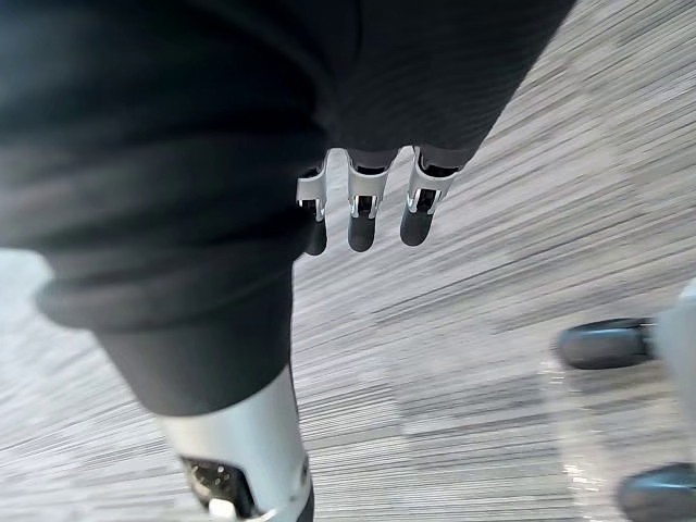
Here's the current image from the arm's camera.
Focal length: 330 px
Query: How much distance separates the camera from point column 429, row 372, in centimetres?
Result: Depth: 62.4 cm.
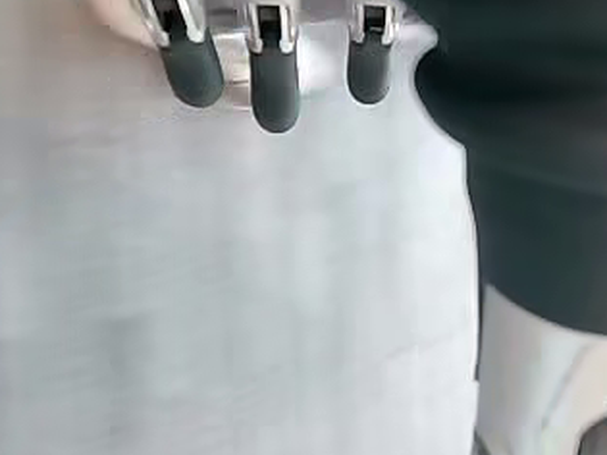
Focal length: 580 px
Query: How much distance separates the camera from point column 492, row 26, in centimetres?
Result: Depth: 4.9 cm.
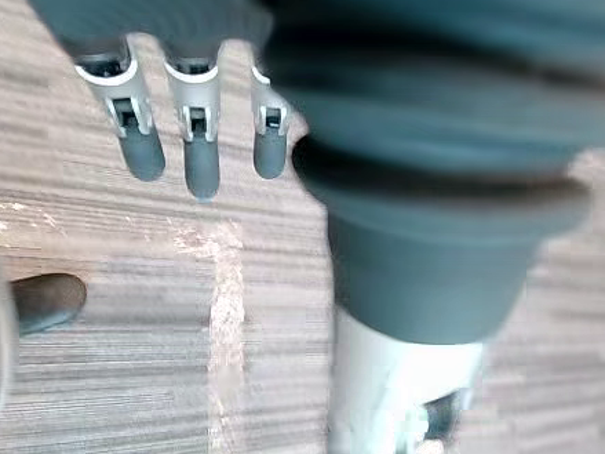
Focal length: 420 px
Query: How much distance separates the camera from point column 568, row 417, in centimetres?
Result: Depth: 98.8 cm.
